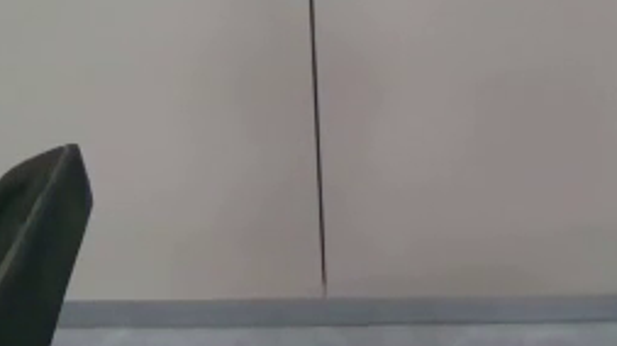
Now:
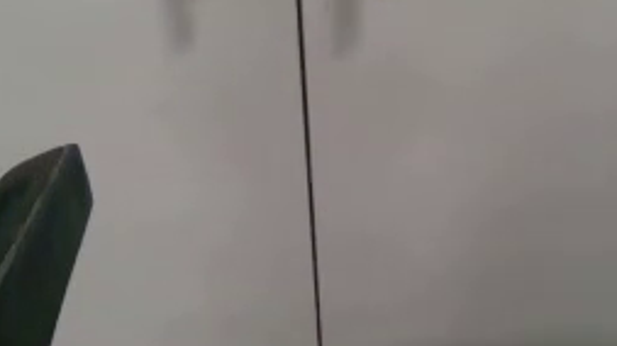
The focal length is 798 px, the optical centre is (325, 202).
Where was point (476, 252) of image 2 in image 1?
[440, 85]
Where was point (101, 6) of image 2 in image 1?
out of view
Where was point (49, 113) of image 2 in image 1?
out of view
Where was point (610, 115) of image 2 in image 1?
out of view
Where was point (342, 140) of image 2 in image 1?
out of view
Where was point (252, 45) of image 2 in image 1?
out of view
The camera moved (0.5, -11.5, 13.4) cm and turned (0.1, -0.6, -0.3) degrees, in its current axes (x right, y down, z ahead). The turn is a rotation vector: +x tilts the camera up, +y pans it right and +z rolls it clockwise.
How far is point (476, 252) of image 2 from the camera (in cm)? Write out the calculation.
Same point in image 1: (440, 85)
Lens distortion: small
Without the rotation = (440, 85) rotated by (-0.1, 0.6, 0.3) degrees = (449, 87)
Shift in y = 87 - 252 = -165 px
Pixels from centre = 87 - 202 = -115 px
Depth = (focal length × move down - pixels from centre × move ahead) / shift = (798 × (-11.5) - (-115) × 13.4) / (-165) = (-9177 - (-1541)) / (-165) = -7636 / (-165) = 46.3 cm
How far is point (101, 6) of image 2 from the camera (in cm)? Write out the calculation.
Same point in image 1: out of view, so can't triangulate
Depth ≈ 34.6 cm
